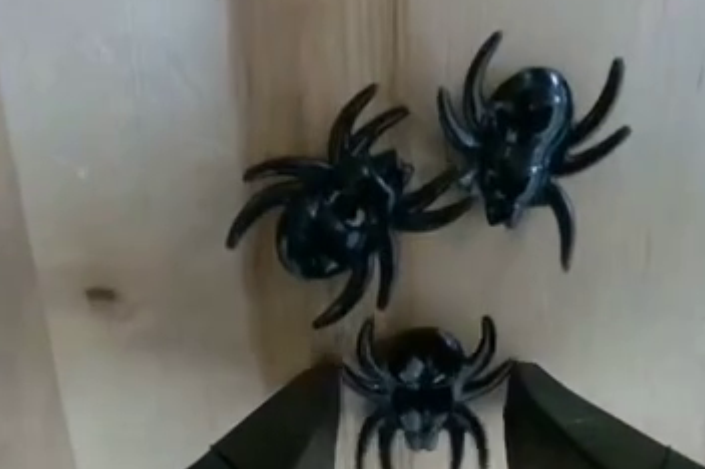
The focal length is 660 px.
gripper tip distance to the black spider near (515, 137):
0.05 m
